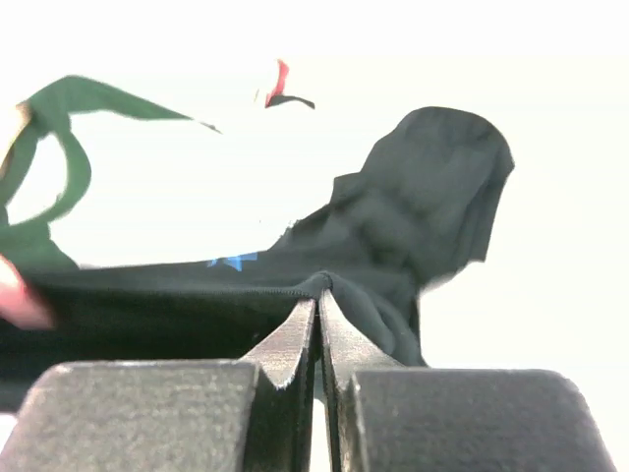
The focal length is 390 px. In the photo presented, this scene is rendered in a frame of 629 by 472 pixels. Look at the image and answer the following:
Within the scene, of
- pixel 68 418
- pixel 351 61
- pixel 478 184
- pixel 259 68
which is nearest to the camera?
pixel 68 418

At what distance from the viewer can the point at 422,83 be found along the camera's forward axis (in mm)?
507

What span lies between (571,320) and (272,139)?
1.619 feet

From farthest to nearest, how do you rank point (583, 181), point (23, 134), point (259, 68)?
point (259, 68), point (23, 134), point (583, 181)

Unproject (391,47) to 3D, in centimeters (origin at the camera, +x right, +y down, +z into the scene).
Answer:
(10.3, -28.9, 57.0)

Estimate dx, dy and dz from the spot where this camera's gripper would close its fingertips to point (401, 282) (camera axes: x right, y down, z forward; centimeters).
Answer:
(8.2, 2.3, 24.3)

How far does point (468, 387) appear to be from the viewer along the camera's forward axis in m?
0.033

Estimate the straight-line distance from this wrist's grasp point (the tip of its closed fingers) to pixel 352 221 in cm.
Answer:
27.8

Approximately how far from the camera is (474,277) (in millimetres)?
381

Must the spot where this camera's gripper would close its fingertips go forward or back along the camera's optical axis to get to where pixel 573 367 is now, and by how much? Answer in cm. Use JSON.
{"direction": "forward", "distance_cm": 15.6}

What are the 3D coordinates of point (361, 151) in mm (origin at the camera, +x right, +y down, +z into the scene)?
(53, -123, 528)

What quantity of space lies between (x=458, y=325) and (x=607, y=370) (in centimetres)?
12.0

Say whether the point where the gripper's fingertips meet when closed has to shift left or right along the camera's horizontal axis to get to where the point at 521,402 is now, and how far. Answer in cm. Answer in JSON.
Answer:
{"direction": "right", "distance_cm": 1.8}

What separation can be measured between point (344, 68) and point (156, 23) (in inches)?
12.80

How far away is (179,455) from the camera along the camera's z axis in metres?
0.029

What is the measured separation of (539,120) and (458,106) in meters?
0.098

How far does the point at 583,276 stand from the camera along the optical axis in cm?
32.1

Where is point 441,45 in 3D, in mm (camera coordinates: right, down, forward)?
(158, -260, 507)

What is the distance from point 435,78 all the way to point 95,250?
0.466 metres

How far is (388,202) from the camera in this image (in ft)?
1.379

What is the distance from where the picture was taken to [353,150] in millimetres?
539

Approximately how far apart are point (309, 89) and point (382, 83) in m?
0.144

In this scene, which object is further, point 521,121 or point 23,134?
point 23,134

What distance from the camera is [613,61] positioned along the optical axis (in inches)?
14.18

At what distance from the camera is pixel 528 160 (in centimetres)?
38.3

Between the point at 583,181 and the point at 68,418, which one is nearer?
the point at 68,418

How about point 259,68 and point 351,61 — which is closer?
point 351,61
